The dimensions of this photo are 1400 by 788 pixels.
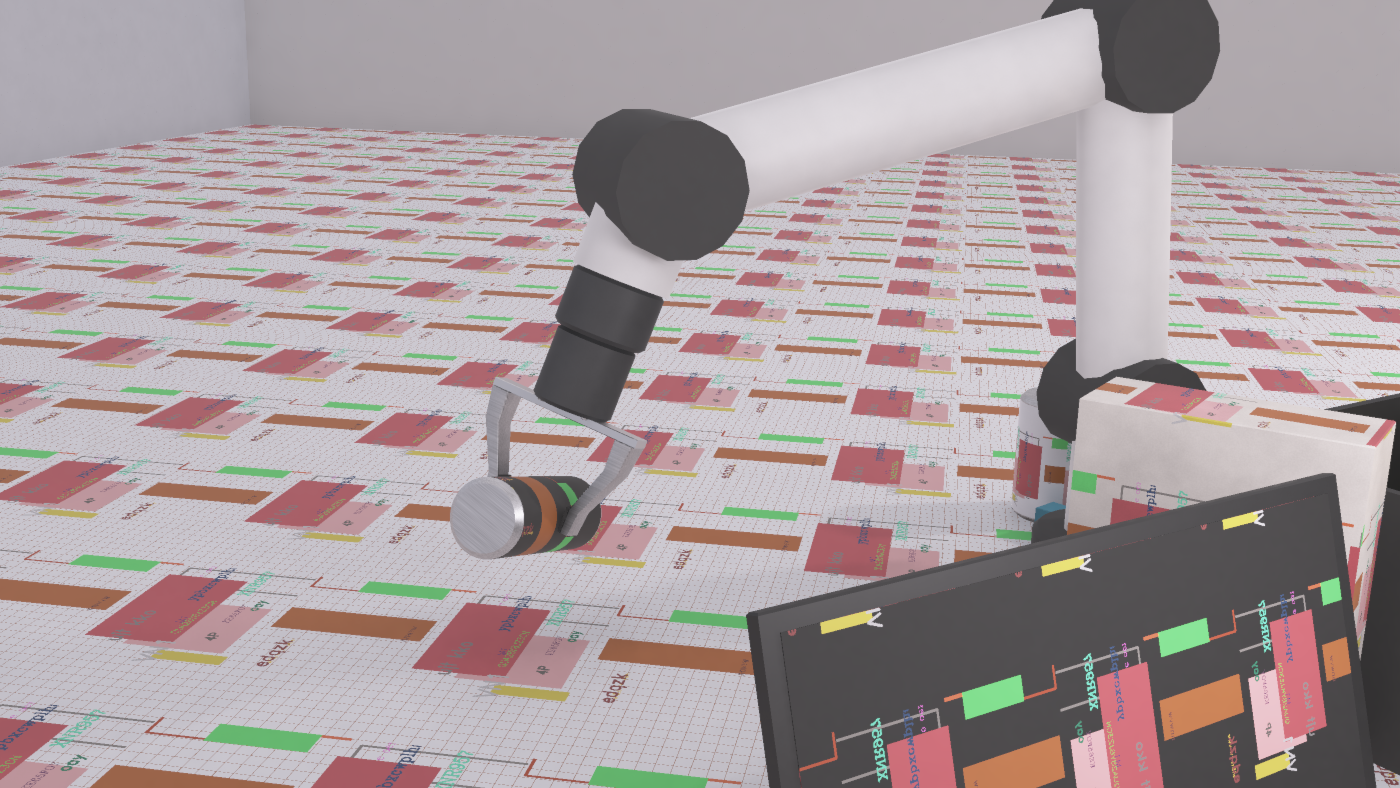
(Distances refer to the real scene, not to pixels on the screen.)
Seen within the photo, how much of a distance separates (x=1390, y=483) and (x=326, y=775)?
0.793 meters

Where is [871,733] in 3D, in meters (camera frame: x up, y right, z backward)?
(-0.133, 0.067, -0.586)

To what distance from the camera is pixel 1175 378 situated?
1132mm

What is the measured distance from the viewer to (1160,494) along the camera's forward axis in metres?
0.863

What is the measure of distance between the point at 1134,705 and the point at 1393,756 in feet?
1.113

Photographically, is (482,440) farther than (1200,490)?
Yes

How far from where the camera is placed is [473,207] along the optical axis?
314.1cm

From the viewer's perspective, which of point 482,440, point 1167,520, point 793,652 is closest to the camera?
point 793,652

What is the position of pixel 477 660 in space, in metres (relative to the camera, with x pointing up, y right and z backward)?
(-0.182, -0.152, -1.025)

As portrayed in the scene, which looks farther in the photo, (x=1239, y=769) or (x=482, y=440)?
(x=482, y=440)

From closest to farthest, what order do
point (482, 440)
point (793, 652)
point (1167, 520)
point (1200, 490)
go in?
point (793, 652)
point (1167, 520)
point (1200, 490)
point (482, 440)

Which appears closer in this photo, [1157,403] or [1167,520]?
[1167,520]

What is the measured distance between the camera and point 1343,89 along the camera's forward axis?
4.250m

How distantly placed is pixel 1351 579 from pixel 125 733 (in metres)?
0.718

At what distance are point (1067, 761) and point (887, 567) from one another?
0.571 m

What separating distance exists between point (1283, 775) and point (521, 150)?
12.306 feet

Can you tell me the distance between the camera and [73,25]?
385.3cm

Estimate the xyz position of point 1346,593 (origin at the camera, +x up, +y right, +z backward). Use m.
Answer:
(-0.100, 0.323, -0.751)

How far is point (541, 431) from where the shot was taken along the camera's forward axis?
1561 mm

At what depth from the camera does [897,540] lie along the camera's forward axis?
127.3 cm

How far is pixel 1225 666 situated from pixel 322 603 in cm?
66.9

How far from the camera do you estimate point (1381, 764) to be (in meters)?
0.912

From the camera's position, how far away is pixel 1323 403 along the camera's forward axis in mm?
1754
